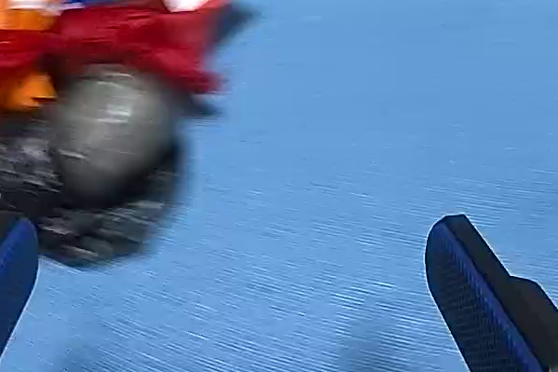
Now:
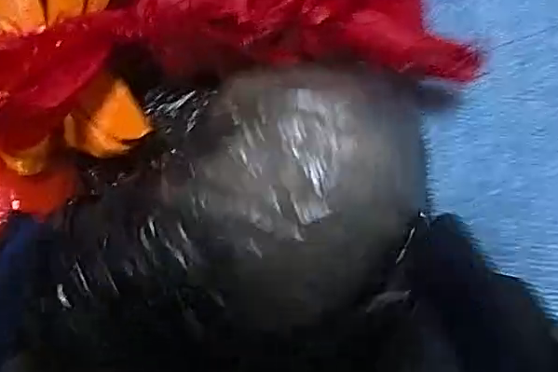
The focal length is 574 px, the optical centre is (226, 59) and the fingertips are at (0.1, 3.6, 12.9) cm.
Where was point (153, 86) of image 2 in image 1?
[59, 78]
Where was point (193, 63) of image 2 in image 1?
[81, 65]
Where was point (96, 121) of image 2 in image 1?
[25, 88]
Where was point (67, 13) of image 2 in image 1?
[27, 28]
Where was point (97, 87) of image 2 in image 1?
[29, 70]
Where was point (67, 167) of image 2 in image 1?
out of view
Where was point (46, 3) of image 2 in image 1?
[16, 20]
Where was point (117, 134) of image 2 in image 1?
[36, 95]
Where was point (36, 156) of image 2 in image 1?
out of view
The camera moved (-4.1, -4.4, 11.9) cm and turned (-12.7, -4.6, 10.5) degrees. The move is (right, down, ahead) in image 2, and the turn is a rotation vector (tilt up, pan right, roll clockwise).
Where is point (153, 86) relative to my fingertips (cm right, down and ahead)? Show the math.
Match in image 1: (59, 78)
Lens distortion: small
Corrected for the turn = (59, 78) rotated by (12.7, 4.6, -10.5) degrees = (101, -23)
Disparity in y = -23 − 86 = -109 px
Pixels from centre = -23 − 59 = -82 px
Depth = (focal length × move down − pixels from centre × move ahead) / disparity = (574 × (-4.4) − (-82) × 11.9) / (-109) = (-2525.6 − (-975.8)) / (-109) = -1549.8 / (-109) = 14.2 cm
Right of the camera = (x − centre x) × depth / focal length = (153 − 226) × 14.2 / 574 = -1.8 cm
Down from the camera = (y − centre y) × depth / focal length = (86 − 59) × 14.2 / 574 = 0.7 cm
From the fingertips = (right, down, depth) − fingertips = (-1.8, 0.7, 14.2) − (0.1, 3.6, 12.9) = (-1.9, -2.9, 1.3) cm
If I closed now, would that point be between the fingertips? no
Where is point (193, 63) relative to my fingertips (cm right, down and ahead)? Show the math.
Match in image 1: (81, 65)
Lens distortion: small
Corrected for the turn = (81, 65) rotated by (12.7, 4.6, -10.5) degrees = (119, -40)
Disparity in y = -40 − 63 = -103 px
Pixels from centre = -40 − 59 = -99 px
Depth = (focal length × move down − pixels from centre × move ahead) / disparity = (574 × (-4.4) − (-99) × 11.9) / (-103) = (-2525.6 − (-1178.1)) / (-103) = -1347.5 / (-103) = 13.1 cm
Right of the camera = (x − centre x) × depth / focal length = (193 − 226) × 13.1 / 574 = -0.8 cm
Down from the camera = (y − centre y) × depth / focal length = (63 − 59) × 13.1 / 574 = 0.1 cm
From the fingertips = (right, down, depth) − fingertips = (-0.8, 0.1, 13.1) − (0.1, 3.6, 12.9) = (-0.9, -3.5, 0.2) cm
If I closed now, would that point be between the fingertips? no
